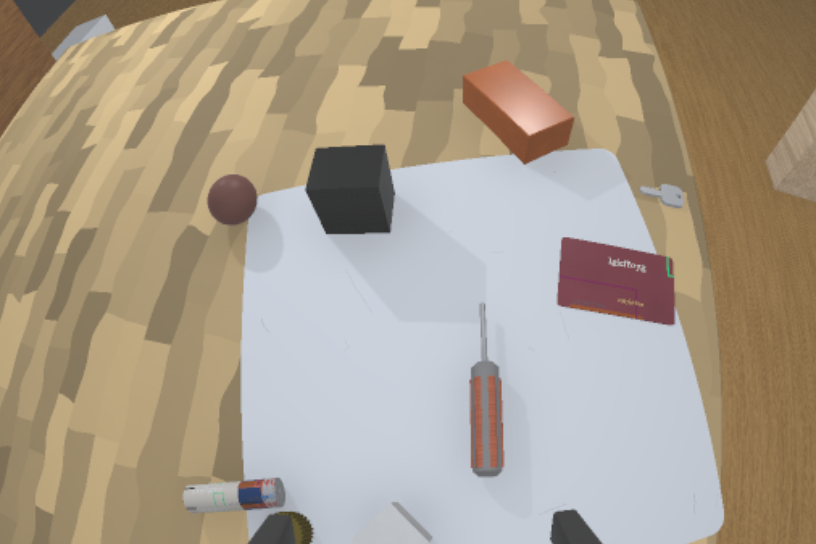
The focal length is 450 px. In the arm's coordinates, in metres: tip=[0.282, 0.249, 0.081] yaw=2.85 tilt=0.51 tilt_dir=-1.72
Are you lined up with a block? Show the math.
Block: pixel (352, 189)
Spot straight below the gripper: (441, 511)
Offset right in the image ≈ -0.049 m
Offset up in the image ≈ 0.188 m
Image right, in the arm's axes = (cos(yaw), sin(yaw)) = (cos(2.85), sin(2.85)) = (-0.958, 0.287)
Image up, in the arm's axes = (-sin(yaw), cos(yaw)) = (-0.287, -0.958)
Move = offset right · image right + offset up · image up = -0.049 · (-0.958, 0.287) + 0.188 · (-0.287, -0.958) = (-0.007, -0.194) m
Target = tip + move = (0.282, 0.249) + (-0.007, -0.194) = (0.275, 0.055) m
Length of the move = √((-0.007)² + (-0.194)²) = 0.194 m
Lined up (within 0.02 m)? 0.194 ≥ 0.02, so no
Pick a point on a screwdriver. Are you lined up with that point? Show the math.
Screwdriver: pixel (486, 412)
Spot straight below the gripper: (441, 511)
Offset right in the image ≈ 0.026 m
Offset up in the image ≈ 0.055 m
Image right, in the arm's axes = (cos(yaw), sin(yaw)) = (cos(2.85), sin(2.85)) = (-0.958, 0.287)
Image up, in the arm's axes = (-sin(yaw), cos(yaw)) = (-0.287, -0.958)
Move = offset right · image right + offset up · image up = 0.026 · (-0.958, 0.287) + 0.055 · (-0.287, -0.958) = (-0.041, -0.045) m
Target = tip + move = (0.282, 0.249) + (-0.041, -0.045) = (0.241, 0.204) m
Length of the move = √((-0.041)² + (-0.045)²) = 0.061 m
Lined up (within 0.02 m)? 0.061 ≥ 0.02, so no
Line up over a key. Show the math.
Key: pixel (666, 194)
Spot straight below the gripper: (441, 511)
Offset right in the image ≈ 0.184 m
Offset up in the image ≈ 0.217 m
Image right, in the arm's axes = (cos(yaw), sin(yaw)) = (cos(2.85), sin(2.85)) = (-0.958, 0.287)
Image up, in the arm's axes = (-sin(yaw), cos(yaw)) = (-0.287, -0.958)
Move = offset right · image right + offset up · image up = 0.184 · (-0.958, 0.287) + 0.217 · (-0.287, -0.958) = (-0.239, -0.155) m
Target = tip + move = (0.282, 0.249) + (-0.239, -0.155) = (0.043, 0.094) m
Length of the move = √((-0.239)² + (-0.155)²) = 0.285 m
Already lined up (within 0.02 m)? 0.285 ≥ 0.02, so no
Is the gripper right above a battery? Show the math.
Battery: pixel (234, 496)
Spot straight below the gripper: (441, 511)
Offset right in the image ≈ -0.122 m
Offset up in the image ≈ 0.005 m
Image right, in the arm's axes = (cos(yaw), sin(yaw)) = (cos(2.85), sin(2.85)) = (-0.958, 0.287)
Image up, in the arm's axes = (-sin(yaw), cos(yaw)) = (-0.287, -0.958)
Move = offset right · image right + offset up · image up = -0.122 · (-0.958, 0.287) + 0.005 · (-0.287, -0.958) = (0.115, -0.040) m
Target = tip + move = (0.282, 0.249) + (0.115, -0.040) = (0.397, 0.209) m
Length of the move = √(0.115² + (-0.040)²) = 0.122 m
Lined up (within 0.02 m)? 0.122 ≥ 0.02, so no
